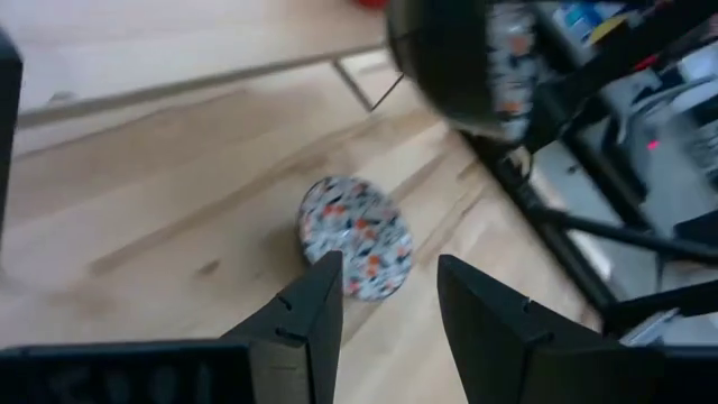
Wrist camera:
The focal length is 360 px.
| the patterned bowl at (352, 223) fingertip range (millimeters) | 274 |
